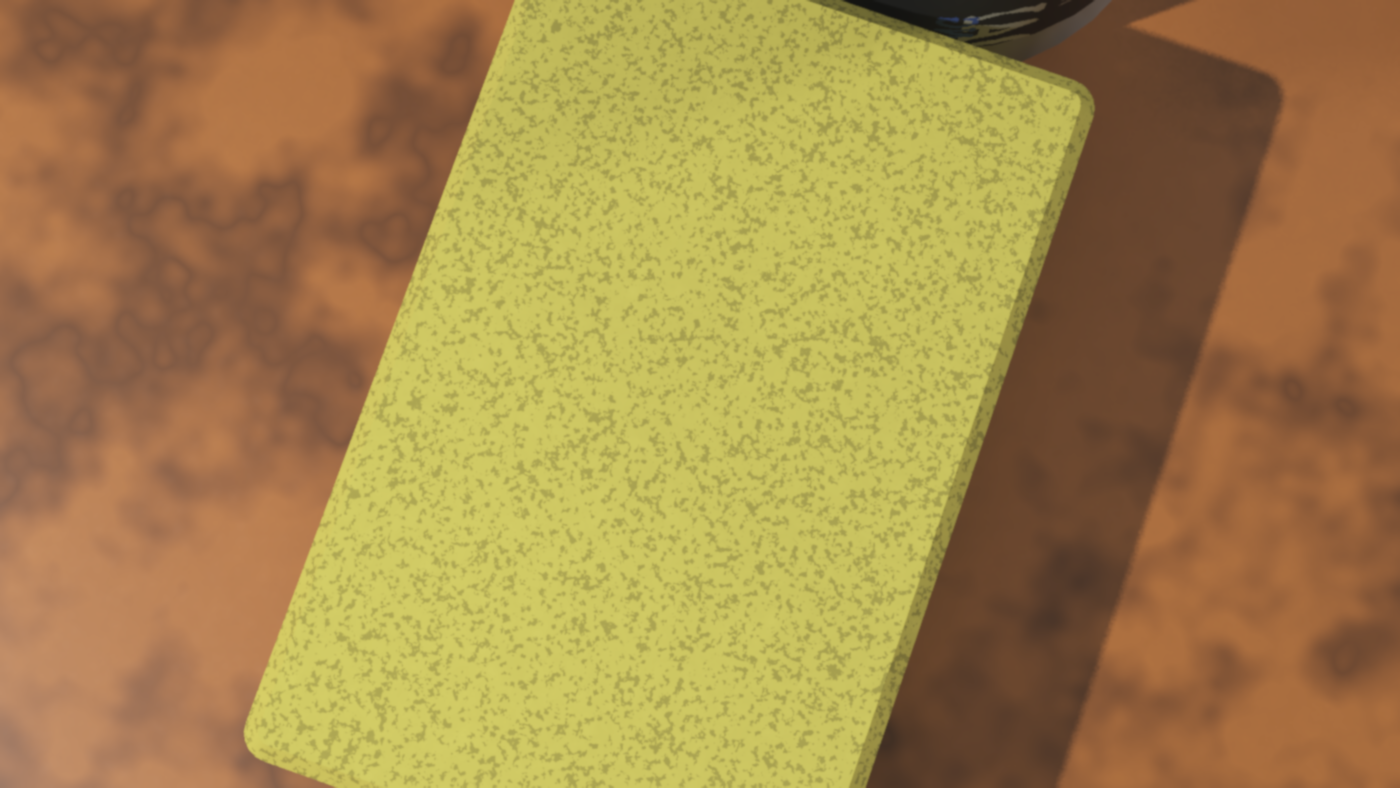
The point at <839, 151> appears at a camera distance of 32 centimeters.
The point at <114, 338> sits 36 centimeters from the camera.
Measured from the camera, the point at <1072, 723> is 35 centimeters away.
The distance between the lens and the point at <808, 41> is 32 centimeters.
